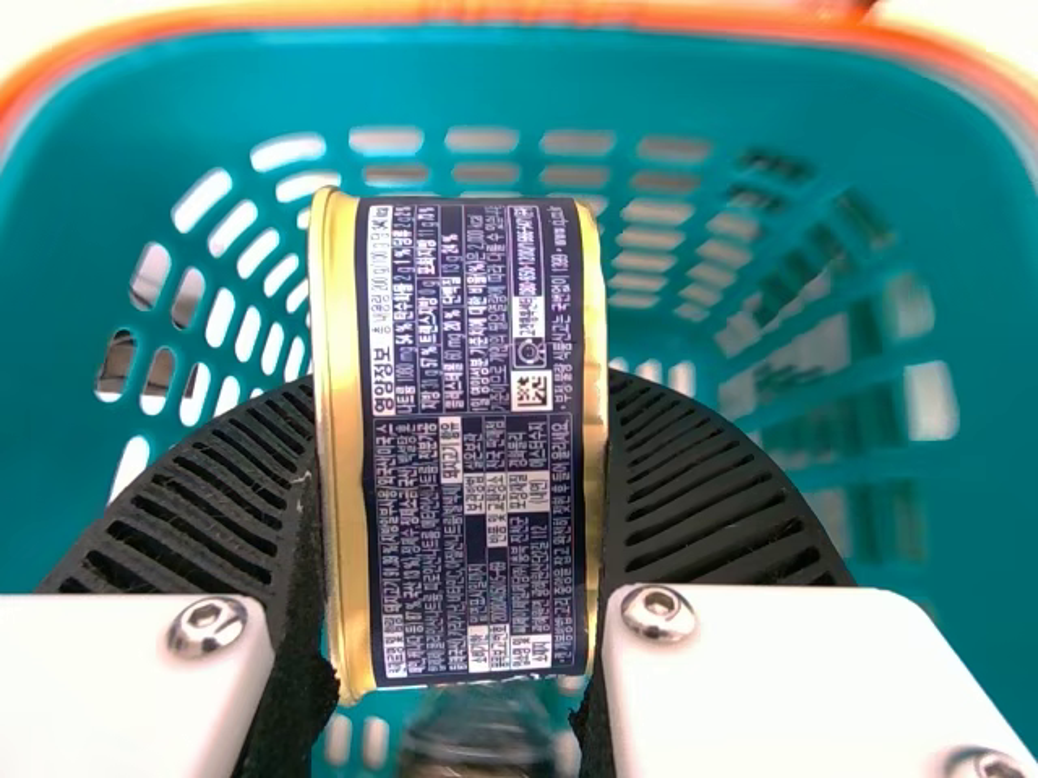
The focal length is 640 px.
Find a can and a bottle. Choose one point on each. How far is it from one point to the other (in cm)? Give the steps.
Can: at (472, 422), depth ≈ 10.6 cm
Bottle: at (476, 736), depth ≈ 24.3 cm
Difference in the image plane ≈ 13.2 cm
Depth difference = 24.3 − 10.6 = 13.7 cm
Distance = √(difference in the image plane² + depth difference²) = √(13.2² + 13.7²) = 19.0 cm
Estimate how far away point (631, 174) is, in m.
0.23
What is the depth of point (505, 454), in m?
0.11
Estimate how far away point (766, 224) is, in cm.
24.2
